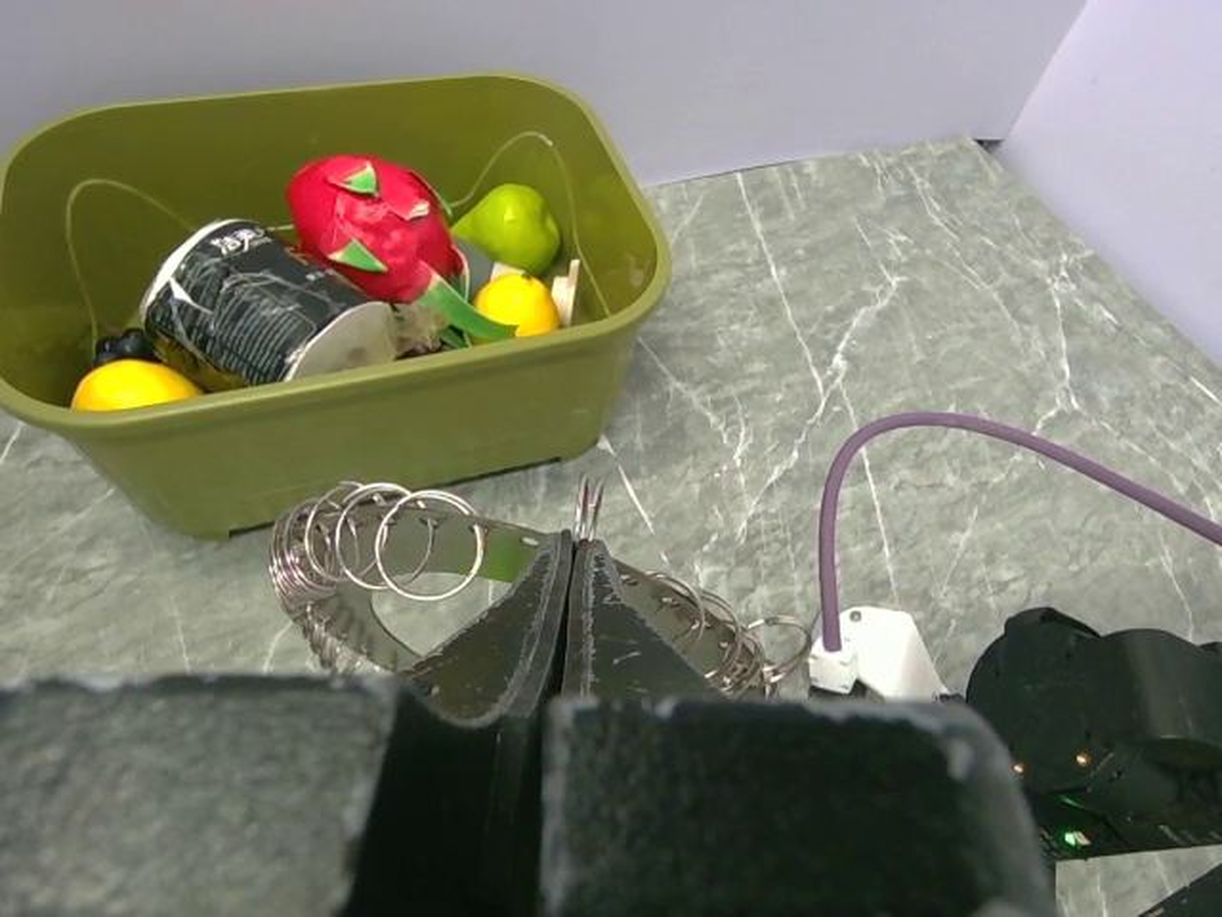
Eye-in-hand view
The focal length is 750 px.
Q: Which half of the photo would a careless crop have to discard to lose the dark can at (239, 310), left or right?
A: Left
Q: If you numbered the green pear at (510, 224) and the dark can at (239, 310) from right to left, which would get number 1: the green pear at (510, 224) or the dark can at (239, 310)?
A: The green pear
